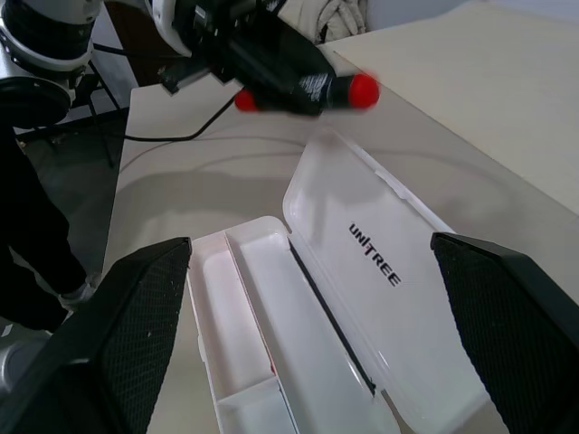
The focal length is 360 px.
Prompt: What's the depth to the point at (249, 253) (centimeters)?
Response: 30cm

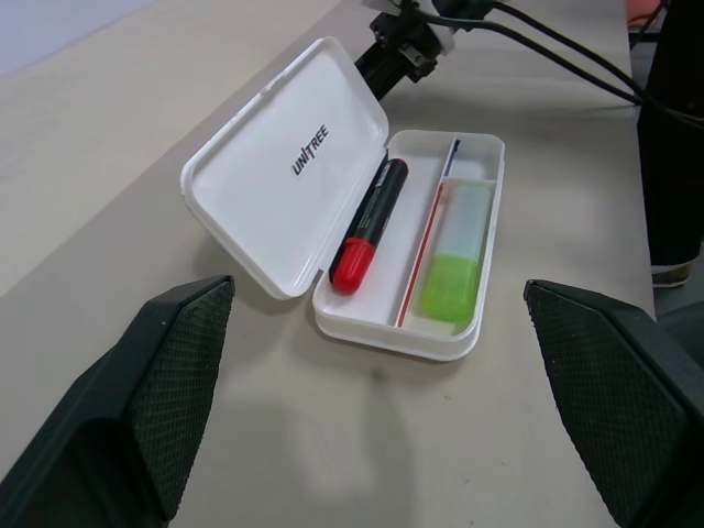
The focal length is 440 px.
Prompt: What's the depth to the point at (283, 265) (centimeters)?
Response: 22cm

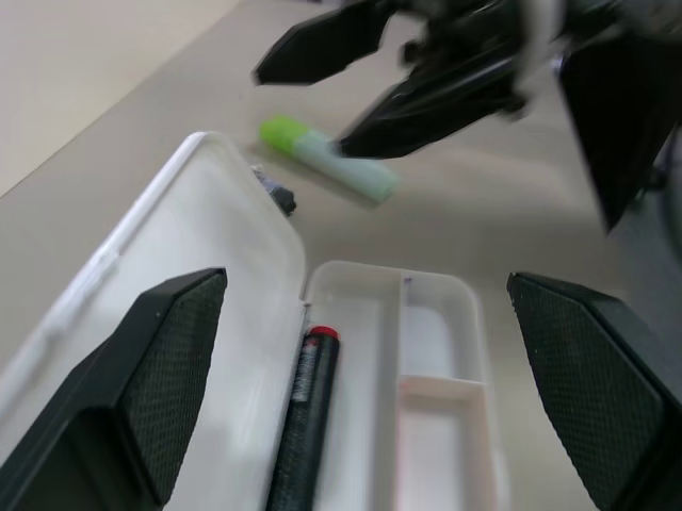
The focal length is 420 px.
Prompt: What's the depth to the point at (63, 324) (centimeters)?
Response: 11cm

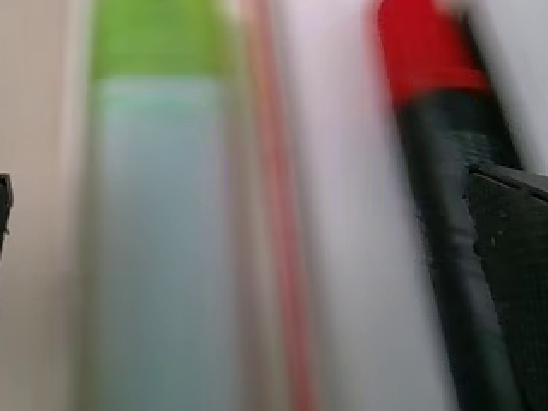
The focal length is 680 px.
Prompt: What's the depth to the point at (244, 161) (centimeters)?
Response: 14cm

